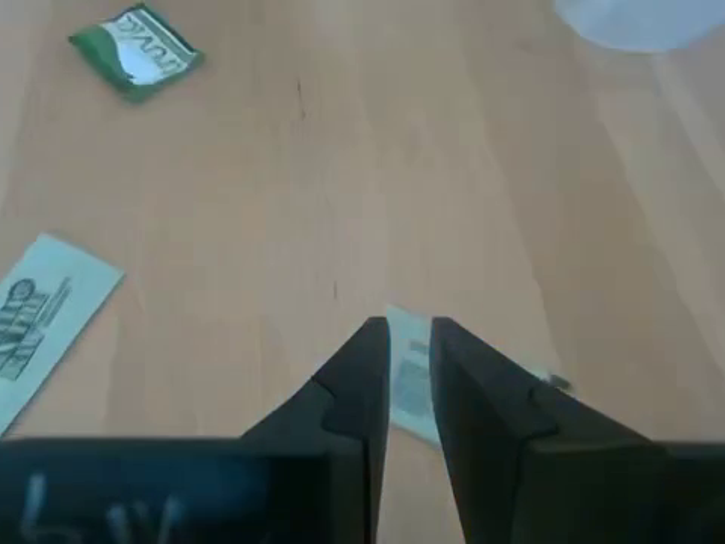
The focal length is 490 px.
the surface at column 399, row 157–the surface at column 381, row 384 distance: 0.13 m
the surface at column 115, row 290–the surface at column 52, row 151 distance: 0.07 m
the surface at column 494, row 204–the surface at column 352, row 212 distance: 0.05 m
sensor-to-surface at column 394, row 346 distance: 0.15 m
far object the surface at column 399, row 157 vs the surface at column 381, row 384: the surface at column 399, row 157
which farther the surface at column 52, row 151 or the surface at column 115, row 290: the surface at column 52, row 151
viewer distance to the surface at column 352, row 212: 0.18 m
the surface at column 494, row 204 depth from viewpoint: 0.18 m
